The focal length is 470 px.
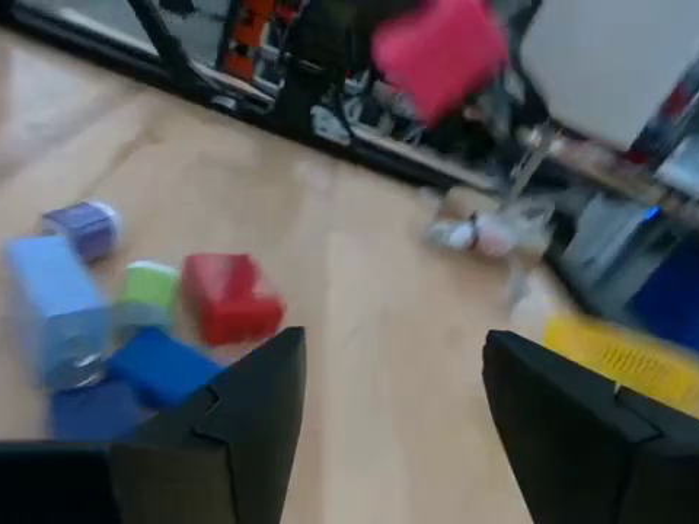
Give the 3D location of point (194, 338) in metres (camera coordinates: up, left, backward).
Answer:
(-0.045, 0.090, -0.272)

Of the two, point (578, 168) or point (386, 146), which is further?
point (578, 168)

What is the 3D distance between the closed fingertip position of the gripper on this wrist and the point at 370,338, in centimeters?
23.4

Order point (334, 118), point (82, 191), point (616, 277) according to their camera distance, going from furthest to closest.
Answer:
point (616, 277), point (334, 118), point (82, 191)

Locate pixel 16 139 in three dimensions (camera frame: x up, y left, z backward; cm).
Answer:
(9.7, 26.2, -36.5)

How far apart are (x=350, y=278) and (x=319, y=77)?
12.47 inches

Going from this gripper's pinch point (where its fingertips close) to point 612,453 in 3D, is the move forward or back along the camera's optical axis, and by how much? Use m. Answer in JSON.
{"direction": "back", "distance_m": 0.048}

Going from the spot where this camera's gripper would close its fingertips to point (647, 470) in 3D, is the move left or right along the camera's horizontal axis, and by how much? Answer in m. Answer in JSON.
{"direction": "right", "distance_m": 0.025}

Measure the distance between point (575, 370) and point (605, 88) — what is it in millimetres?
476

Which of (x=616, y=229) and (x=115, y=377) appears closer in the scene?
(x=115, y=377)

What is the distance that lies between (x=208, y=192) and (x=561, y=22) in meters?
0.38

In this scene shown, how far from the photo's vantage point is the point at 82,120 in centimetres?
43.3

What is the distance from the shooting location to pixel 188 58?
0.57 metres

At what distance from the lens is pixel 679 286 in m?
2.82

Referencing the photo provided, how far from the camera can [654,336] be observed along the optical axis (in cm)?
289.6

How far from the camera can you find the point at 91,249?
280mm

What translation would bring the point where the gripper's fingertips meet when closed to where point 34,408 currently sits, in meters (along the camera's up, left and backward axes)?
(-0.045, 0.148, -0.094)

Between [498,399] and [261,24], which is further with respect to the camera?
[261,24]

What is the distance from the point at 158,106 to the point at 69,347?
401 mm

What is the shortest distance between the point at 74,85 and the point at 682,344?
3.27 m

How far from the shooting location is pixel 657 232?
9.109 feet

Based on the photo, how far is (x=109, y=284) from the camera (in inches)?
11.09

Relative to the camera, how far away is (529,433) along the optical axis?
0.08 metres

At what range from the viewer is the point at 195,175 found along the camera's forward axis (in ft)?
1.42

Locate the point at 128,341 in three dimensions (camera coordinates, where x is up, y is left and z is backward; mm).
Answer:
(-40, 111, -234)

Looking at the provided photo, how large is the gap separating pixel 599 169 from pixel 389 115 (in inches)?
43.30

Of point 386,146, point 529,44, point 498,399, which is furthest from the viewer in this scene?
point 386,146
